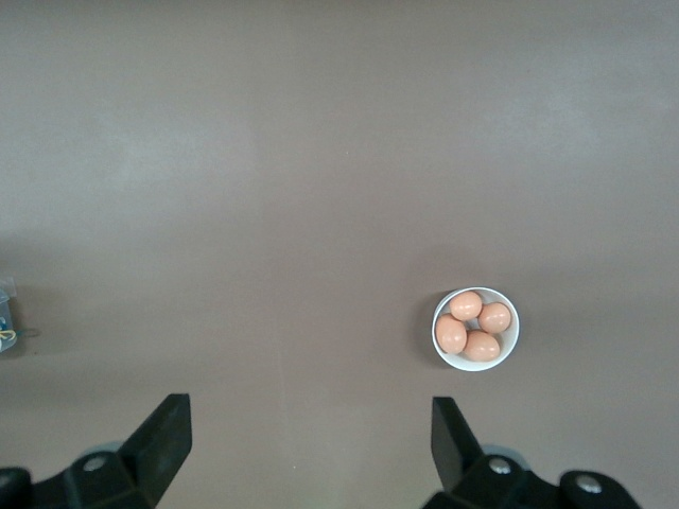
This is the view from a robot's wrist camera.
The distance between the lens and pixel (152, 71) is 54.8 cm.
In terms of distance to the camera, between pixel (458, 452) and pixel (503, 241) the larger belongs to pixel (503, 241).
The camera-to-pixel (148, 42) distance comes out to 54.3 cm.
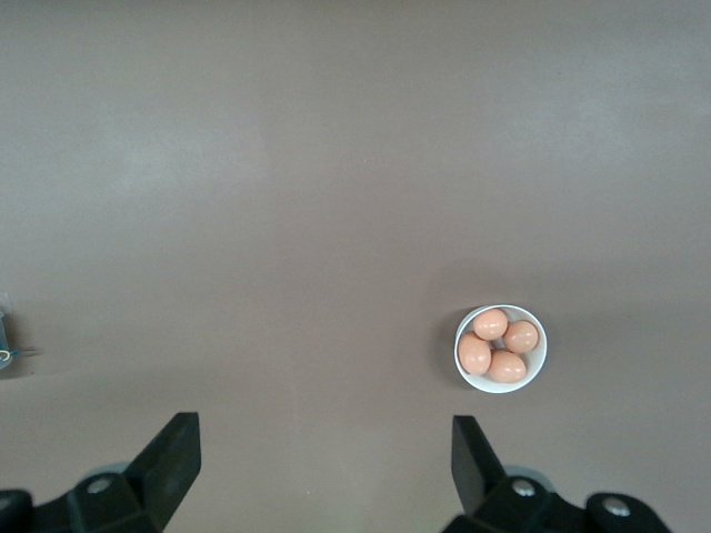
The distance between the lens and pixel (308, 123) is 54.3 cm.
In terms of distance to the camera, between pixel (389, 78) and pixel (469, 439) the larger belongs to pixel (389, 78).
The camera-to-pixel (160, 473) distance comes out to 11.9 cm.
